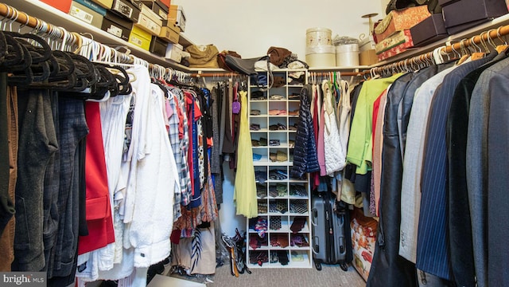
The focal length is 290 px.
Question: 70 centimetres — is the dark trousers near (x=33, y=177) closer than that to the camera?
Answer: no

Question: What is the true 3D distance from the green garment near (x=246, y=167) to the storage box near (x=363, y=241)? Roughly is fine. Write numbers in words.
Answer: one hundred sixteen centimetres

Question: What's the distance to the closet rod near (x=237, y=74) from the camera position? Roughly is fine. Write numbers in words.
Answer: two hundred sixty-two centimetres

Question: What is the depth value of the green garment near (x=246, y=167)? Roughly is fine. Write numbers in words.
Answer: two hundred forty-five centimetres

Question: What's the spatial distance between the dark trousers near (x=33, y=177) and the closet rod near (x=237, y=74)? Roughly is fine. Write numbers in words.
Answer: one hundred eighty-eight centimetres

